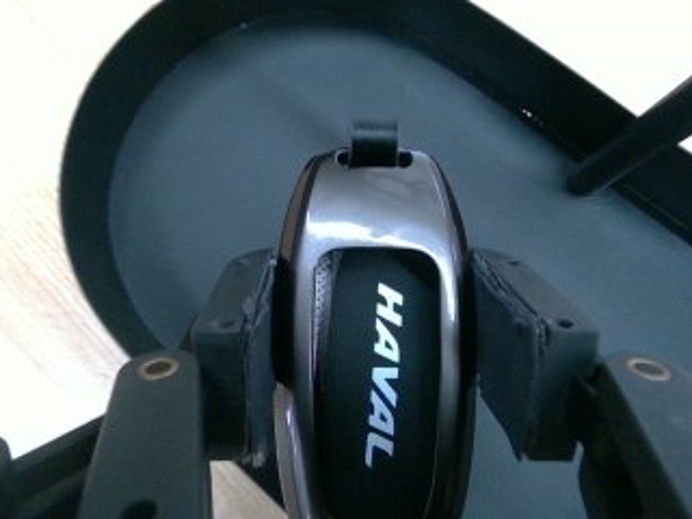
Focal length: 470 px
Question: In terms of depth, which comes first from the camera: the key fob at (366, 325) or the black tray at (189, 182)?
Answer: the key fob

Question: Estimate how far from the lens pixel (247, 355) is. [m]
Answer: approx. 0.070 m

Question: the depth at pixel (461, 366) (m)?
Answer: approx. 0.085 m

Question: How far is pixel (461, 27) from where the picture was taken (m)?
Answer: approx. 0.162 m

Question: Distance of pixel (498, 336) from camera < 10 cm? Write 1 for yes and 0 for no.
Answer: 1

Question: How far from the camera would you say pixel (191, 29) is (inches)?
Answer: approx. 6.7 in

